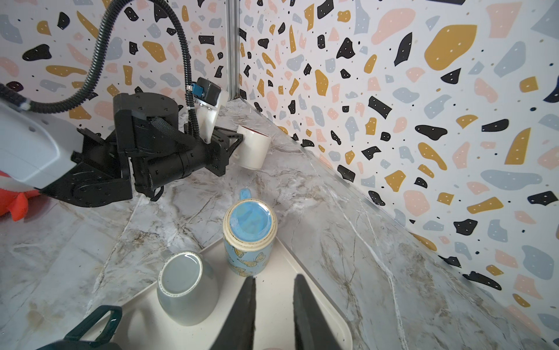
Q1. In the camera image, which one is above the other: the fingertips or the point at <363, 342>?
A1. the fingertips

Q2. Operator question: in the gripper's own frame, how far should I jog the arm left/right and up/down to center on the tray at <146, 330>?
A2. left 19.2 cm, then down 23.3 cm

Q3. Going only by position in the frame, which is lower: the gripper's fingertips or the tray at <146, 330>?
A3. the tray at <146, 330>

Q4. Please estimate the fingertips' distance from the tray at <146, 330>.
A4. approximately 31.8 cm

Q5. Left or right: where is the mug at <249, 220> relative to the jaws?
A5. left

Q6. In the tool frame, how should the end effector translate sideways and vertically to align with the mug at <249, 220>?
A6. left 4.2 cm, then down 10.6 cm

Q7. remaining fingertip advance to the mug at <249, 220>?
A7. approximately 17.7 cm

